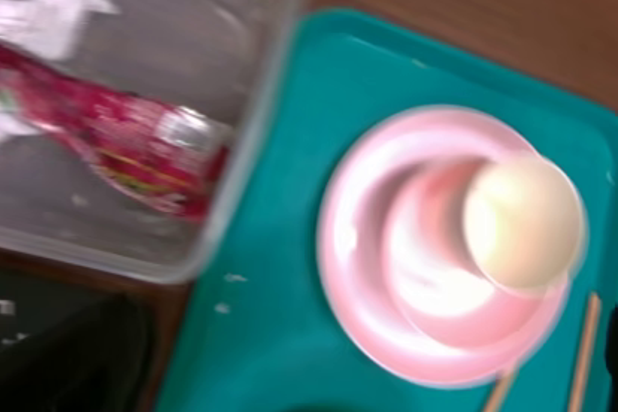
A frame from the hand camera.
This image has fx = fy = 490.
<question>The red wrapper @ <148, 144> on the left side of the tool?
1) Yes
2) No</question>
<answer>1</answer>
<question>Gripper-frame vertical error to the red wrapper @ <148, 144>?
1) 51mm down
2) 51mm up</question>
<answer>1</answer>
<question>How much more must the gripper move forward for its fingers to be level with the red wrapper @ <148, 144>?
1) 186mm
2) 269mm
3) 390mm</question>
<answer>1</answer>
